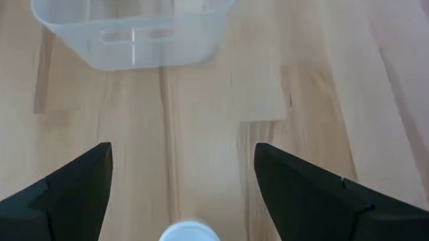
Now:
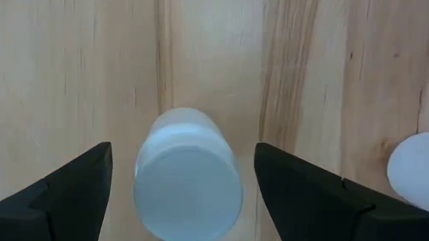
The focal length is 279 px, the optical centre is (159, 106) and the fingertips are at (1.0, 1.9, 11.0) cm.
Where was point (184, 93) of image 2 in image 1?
[188, 206]
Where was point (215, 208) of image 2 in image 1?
out of view
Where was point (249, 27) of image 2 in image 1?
[228, 158]
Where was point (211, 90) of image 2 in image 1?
[207, 203]
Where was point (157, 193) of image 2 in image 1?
out of view
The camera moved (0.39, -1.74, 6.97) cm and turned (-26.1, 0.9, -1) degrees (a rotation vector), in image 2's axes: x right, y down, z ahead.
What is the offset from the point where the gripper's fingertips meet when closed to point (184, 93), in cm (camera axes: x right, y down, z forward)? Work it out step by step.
Match in image 1: (188, 206)
Lens distortion: small
Without the rotation = (188, 206) rotated by (26.1, -0.9, 1) degrees = (182, 75)
Shift in y = 75 - 93 = -18 px
Pixels from centre = 75 - 106 = -31 px
Depth = (focal length * move down - pixels from centre * move ahead) / shift = (279 * (-1.74) - (-31) * 6.97) / (-18) = (-485.46 - (-216.07)) / (-18) = -269.39 / (-18) = 15.0 cm
Right of the camera = (x - centre x) * depth / focal length = (184 - 159) * 15.0 / 279 = 1.3 cm
Down from the camera = (y - centre y) * depth / focal length = (93 - 106) * 15.0 / 279 = -0.7 cm
From the fingertips = (right, down, depth) - fingertips = (1.3, -0.7, 15.0) - (1.0, 1.9, 11.0) = (0.3, -2.6, 4.0) cm
Is that point where the fingertips would close? no
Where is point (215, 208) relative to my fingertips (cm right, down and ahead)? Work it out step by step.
Match in image 1: out of view, so can't triangulate
Estimated depth ≈ 9.0 cm
Right of the camera = (x - centre x) * depth / focal length = (215 - 159) * 9.0 / 279 = 1.8 cm
Down from the camera = (y - centre y) * depth / focal length = (208 - 106) * 9.0 / 279 = 3.3 cm
From the fingertips = (right, down, depth) - fingertips = (1.8, 3.3, 9.0) - (1.0, 1.9, 11.0) = (0.8, 1.4, -2.0) cm
Is that point where the fingertips would close? yes
